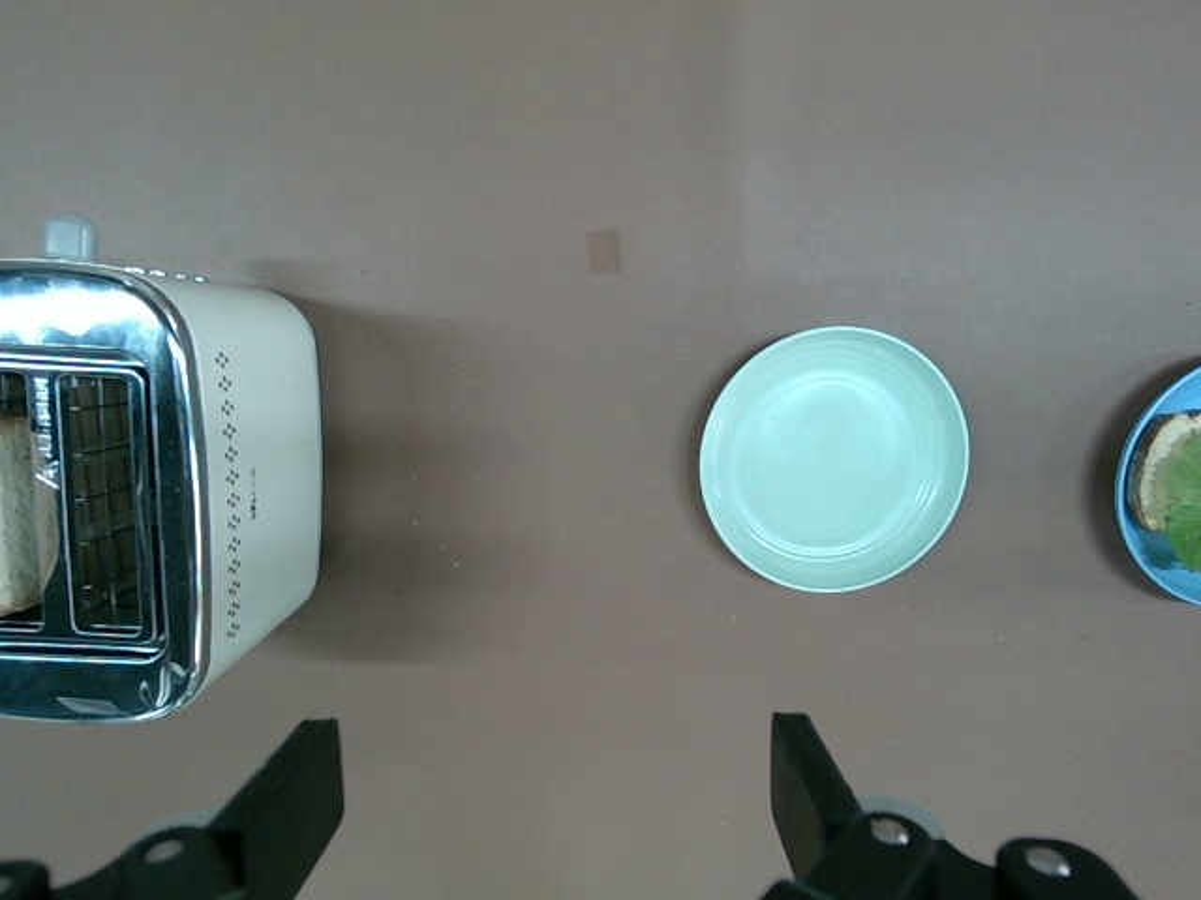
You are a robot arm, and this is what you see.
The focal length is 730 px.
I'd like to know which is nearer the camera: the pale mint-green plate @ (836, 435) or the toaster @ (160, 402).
The toaster

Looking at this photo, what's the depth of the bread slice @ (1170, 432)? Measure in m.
0.540 metres

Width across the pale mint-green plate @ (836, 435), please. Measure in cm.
20.0 centimetres

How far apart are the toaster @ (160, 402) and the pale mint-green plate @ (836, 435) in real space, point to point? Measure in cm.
43.9 centimetres

